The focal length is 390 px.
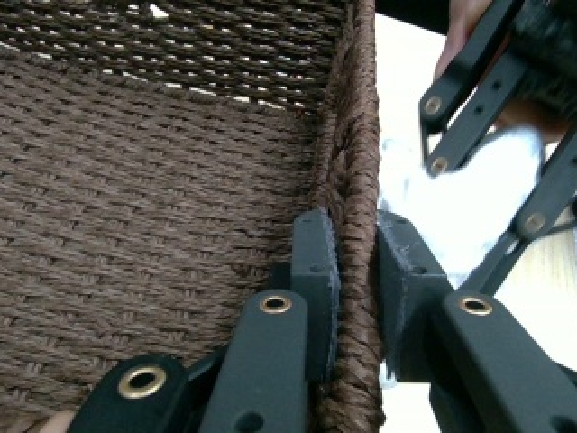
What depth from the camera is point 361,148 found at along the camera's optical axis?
11.4 cm

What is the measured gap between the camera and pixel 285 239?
231 mm

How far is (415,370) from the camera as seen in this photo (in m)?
0.08

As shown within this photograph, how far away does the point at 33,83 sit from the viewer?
28.6cm

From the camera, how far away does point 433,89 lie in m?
0.14

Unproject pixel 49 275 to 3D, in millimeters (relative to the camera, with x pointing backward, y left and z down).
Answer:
(-207, 121, 30)

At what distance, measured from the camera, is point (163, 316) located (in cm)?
19.9

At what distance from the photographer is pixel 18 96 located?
278 mm

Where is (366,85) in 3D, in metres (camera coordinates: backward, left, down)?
(-0.143, -0.029, -0.048)

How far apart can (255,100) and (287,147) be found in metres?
0.05

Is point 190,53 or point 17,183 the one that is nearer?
point 17,183

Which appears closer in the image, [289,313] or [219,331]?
[289,313]

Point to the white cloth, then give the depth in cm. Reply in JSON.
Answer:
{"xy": [466, 208], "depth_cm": 12.4}

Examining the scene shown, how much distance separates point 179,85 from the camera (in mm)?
295

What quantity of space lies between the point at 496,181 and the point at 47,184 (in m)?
0.24

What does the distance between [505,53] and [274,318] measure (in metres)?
0.12

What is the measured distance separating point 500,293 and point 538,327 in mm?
27

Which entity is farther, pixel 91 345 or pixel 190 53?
pixel 190 53
